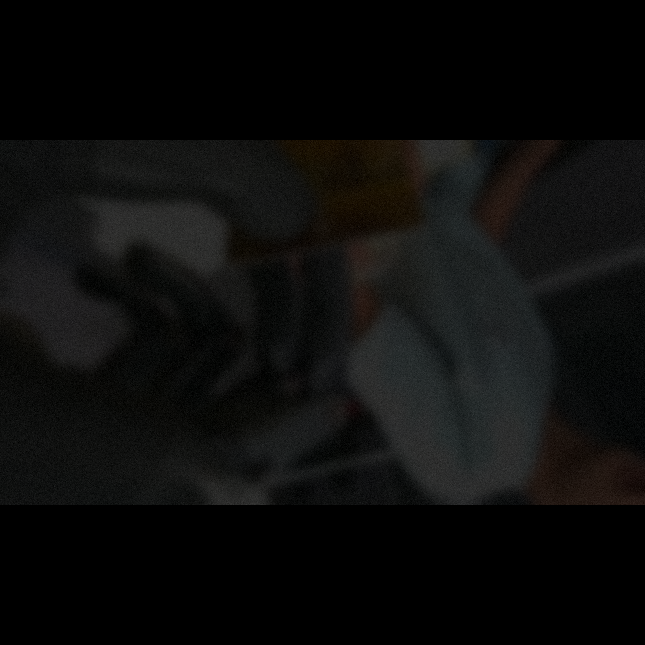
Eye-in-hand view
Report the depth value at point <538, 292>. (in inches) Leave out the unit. 138.6
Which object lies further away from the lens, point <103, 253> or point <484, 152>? point <103, 253>
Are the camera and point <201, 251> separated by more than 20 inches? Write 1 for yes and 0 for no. 1
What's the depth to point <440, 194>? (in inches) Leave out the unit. 23.7
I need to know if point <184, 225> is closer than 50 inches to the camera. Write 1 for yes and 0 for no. 1
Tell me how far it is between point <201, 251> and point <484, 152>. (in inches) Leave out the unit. 15.6
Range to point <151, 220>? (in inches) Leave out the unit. 20.8
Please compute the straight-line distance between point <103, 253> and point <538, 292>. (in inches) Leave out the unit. 123.1
